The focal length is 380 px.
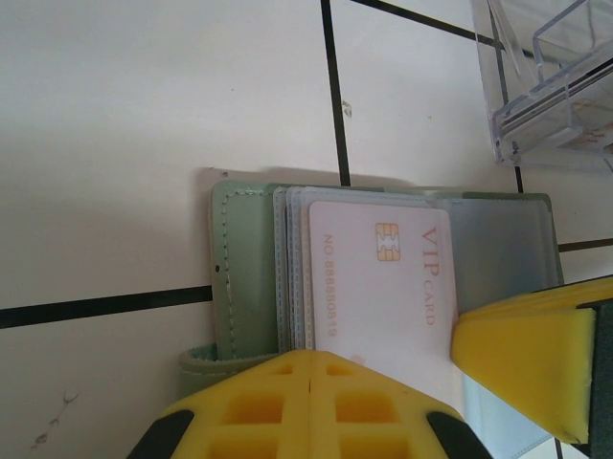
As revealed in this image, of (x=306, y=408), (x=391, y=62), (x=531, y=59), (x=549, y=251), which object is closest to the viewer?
(x=306, y=408)

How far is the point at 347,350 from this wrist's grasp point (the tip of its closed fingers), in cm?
1.4

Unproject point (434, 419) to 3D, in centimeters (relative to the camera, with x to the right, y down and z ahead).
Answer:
(2.1, 3.1, 6.2)

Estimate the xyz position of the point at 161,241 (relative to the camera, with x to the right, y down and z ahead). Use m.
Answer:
(-0.036, 0.002, 0.094)

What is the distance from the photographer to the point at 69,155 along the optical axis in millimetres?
86

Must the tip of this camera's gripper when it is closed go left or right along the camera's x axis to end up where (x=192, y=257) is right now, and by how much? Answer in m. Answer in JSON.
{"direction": "left", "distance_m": 0.030}

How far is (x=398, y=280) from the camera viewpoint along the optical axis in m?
0.113

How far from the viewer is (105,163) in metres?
0.090

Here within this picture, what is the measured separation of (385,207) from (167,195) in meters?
0.062

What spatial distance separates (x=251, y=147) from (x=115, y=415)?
0.247 feet

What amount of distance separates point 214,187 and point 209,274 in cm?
2.3

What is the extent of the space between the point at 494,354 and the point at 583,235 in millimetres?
131

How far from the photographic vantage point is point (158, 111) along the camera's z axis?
0.319 ft

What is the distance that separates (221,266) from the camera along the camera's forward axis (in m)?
0.099

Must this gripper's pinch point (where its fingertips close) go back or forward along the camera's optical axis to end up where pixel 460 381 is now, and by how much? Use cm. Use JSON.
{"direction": "forward", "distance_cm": 2.8}

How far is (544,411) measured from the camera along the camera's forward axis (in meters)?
0.094

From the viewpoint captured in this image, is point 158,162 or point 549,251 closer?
point 158,162

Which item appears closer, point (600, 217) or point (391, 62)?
point (391, 62)

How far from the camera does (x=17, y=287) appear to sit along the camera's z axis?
79mm

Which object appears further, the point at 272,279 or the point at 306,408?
the point at 272,279

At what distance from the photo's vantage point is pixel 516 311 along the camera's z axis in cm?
10.9

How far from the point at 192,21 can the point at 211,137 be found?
33 millimetres

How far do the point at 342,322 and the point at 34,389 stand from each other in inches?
2.81

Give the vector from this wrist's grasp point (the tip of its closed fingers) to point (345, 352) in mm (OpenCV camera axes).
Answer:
(10, -1, 9)

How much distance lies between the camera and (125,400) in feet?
0.282

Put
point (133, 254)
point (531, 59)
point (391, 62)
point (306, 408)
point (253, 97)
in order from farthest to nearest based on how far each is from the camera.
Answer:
point (531, 59), point (391, 62), point (253, 97), point (133, 254), point (306, 408)

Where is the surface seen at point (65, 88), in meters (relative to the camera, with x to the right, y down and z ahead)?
(-0.056, -0.033, 0.088)
